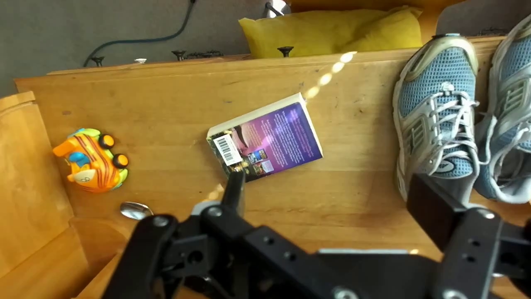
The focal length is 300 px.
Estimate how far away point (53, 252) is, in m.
0.595
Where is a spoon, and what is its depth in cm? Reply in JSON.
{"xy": [136, 210], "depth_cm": 60.7}
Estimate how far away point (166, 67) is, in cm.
52.3
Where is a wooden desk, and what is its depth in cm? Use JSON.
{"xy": [353, 207], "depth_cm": 55.0}
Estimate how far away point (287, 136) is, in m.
0.488
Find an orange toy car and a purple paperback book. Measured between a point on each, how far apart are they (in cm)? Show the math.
Orange toy car: at (93, 160), depth: about 53.9 cm
Purple paperback book: at (270, 137), depth: about 49.3 cm
Difference across the image: about 31.4 cm
Depth difference = 53.9 - 49.3 = 4.6 cm
Total distance = sqrt(difference across the image^2 + depth difference^2) = sqrt(31.4^2 + 4.6^2) = 31.7 cm
